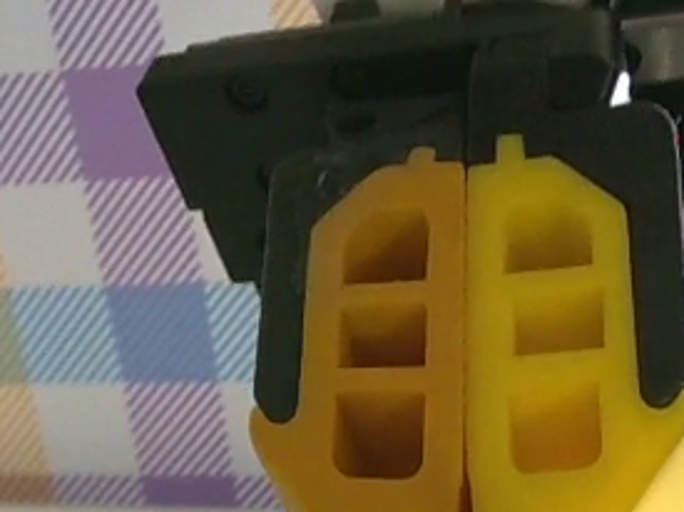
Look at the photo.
Of point [16, 130] and point [553, 192], the one in front from the camera's view is point [553, 192].
Of point [299, 200] and point [481, 503], the one in front from the camera's view is point [481, 503].
The actual distance between point [623, 234] and point [16, 130] is close to 77.1 centimetres.
